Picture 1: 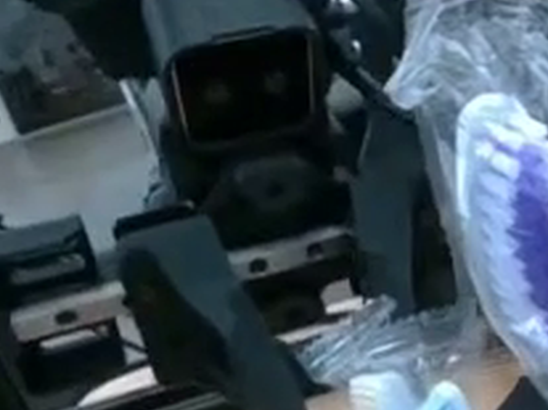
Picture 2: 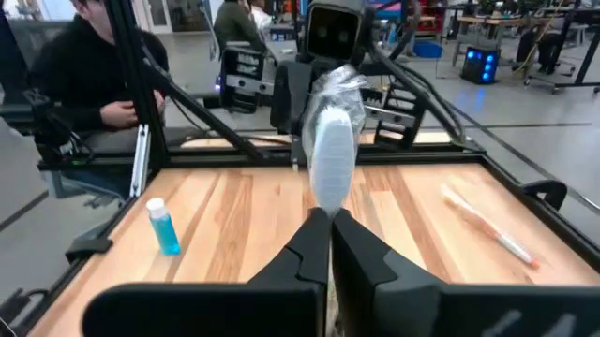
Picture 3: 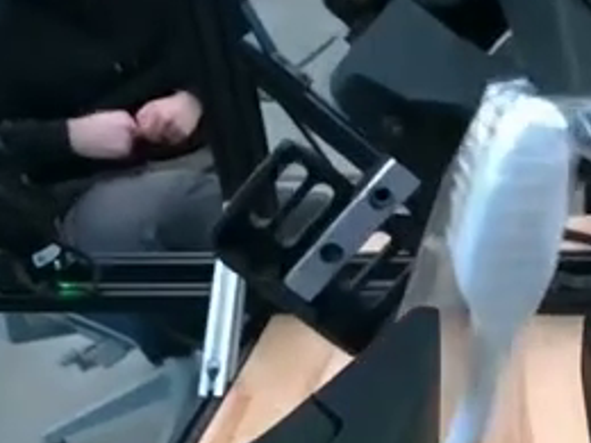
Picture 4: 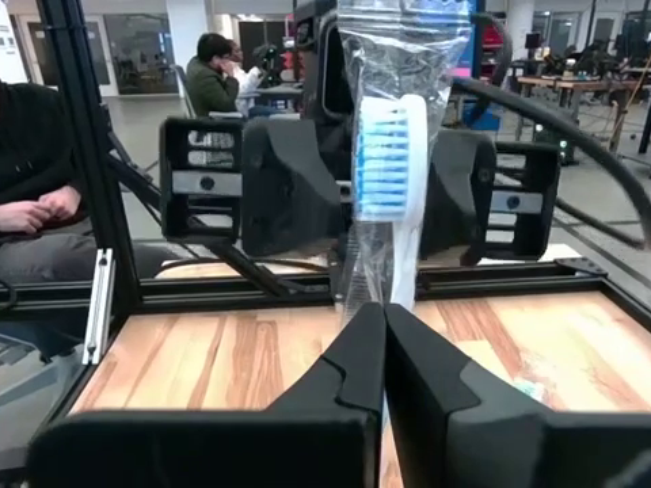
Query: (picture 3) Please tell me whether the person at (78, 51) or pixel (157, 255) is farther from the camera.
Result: That's the person at (78, 51).
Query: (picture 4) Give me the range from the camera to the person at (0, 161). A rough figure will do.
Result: That's 126 cm.
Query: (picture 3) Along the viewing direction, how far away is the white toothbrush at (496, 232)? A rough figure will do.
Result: Roughly 10 cm.
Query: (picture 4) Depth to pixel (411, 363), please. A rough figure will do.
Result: Depth: 7 cm.
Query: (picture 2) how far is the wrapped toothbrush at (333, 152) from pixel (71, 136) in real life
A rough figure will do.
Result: About 81 cm, straight-line.
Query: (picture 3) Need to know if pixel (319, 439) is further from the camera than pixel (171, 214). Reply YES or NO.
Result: NO
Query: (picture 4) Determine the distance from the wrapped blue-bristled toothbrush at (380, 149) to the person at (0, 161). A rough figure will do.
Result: I get 149 cm.
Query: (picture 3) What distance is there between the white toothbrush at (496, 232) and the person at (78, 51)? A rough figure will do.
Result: About 142 cm apart.
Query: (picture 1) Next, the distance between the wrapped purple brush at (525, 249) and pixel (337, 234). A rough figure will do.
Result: It comes to 20 cm.
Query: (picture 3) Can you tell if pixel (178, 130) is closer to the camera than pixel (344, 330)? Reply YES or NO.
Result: NO
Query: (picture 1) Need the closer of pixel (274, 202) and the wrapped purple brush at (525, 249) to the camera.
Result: The wrapped purple brush at (525, 249) is closer to the camera.
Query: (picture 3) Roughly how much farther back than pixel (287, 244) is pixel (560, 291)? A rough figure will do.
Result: 36 cm, approximately.
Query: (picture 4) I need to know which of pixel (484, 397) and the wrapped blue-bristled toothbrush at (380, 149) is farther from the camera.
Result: My answer is the wrapped blue-bristled toothbrush at (380, 149).
